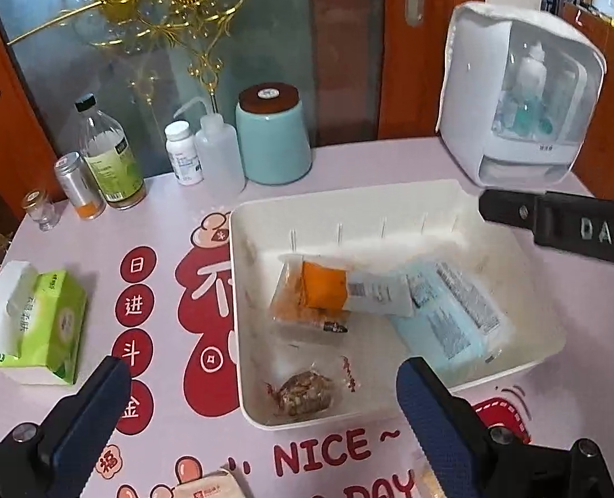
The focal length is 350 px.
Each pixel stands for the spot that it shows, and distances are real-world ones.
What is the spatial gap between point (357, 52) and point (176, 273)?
466mm

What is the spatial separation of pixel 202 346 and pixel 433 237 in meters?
0.335

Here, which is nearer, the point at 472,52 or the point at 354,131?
the point at 472,52

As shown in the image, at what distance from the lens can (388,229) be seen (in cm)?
45.4

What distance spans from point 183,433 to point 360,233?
0.318m

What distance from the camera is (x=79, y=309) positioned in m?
0.372

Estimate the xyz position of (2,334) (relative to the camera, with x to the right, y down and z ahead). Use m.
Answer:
(-0.321, 0.089, 0.258)

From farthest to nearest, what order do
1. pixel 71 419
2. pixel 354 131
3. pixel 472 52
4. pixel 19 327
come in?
pixel 354 131 > pixel 472 52 > pixel 19 327 > pixel 71 419

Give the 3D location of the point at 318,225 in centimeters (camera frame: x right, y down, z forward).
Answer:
(1.4, -2.9, 42.7)

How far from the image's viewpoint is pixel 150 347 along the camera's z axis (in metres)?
0.363

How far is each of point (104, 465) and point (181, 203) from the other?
396 millimetres

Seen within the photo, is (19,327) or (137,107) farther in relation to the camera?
(137,107)

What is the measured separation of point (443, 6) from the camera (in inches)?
17.90

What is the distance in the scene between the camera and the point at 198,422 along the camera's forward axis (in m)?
0.310

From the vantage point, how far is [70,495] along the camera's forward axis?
0.053 m

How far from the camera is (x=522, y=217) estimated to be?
0.148 meters

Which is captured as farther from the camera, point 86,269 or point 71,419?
point 86,269

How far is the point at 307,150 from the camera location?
0.534m

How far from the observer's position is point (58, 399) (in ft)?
1.012

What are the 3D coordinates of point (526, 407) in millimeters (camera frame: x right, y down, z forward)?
(256, 172, 309)

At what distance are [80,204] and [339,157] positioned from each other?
0.444 meters

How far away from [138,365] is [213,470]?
15.0 centimetres

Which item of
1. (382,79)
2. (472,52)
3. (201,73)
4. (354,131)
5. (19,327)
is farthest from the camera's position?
(354,131)
